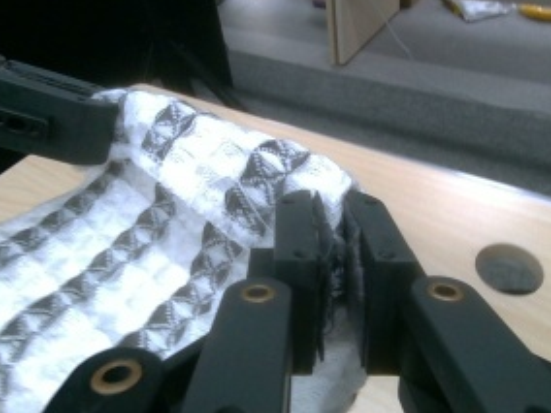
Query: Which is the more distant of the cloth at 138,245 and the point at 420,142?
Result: The point at 420,142, I'd say.
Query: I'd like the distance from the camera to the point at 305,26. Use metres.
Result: That's 1.994 metres.
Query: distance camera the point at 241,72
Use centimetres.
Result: Somewhere near 190.3 centimetres.
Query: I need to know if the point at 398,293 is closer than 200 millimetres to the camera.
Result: yes
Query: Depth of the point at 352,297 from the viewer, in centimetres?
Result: Estimated at 8.5 centimetres.
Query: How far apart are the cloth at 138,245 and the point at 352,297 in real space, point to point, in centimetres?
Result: About 8.4 centimetres.
